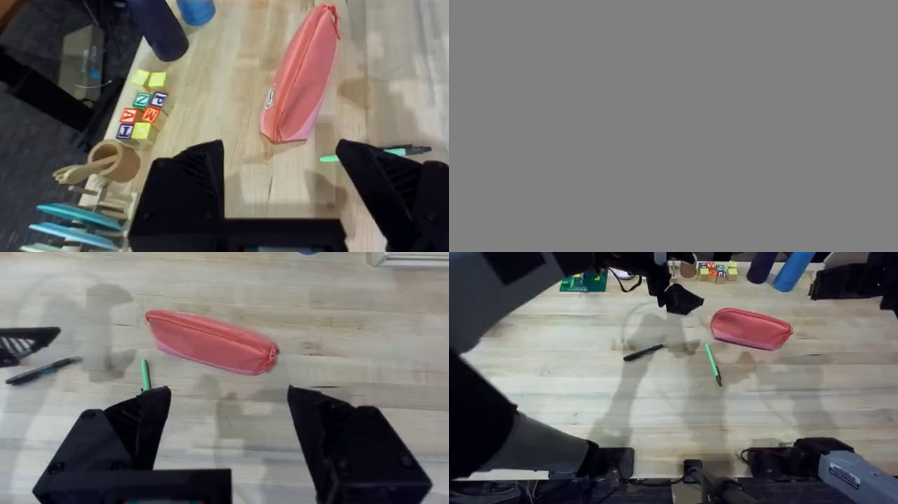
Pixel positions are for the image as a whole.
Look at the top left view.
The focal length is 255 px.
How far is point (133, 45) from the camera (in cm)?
181.0
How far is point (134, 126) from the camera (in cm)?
44.3
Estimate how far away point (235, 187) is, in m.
0.391
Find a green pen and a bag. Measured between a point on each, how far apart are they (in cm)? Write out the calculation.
Green pen: at (329, 159), depth ≈ 37.3 cm
Bag: at (298, 77), depth ≈ 34.3 cm
Difference in the image plane ≈ 12.6 cm
Depth difference = 37.3 - 34.3 = 3.0 cm
Straight-line distance = sqrt(difference in the image plane^2 + depth difference^2) = sqrt(12.6^2 + 3.0^2) = 13.0 cm
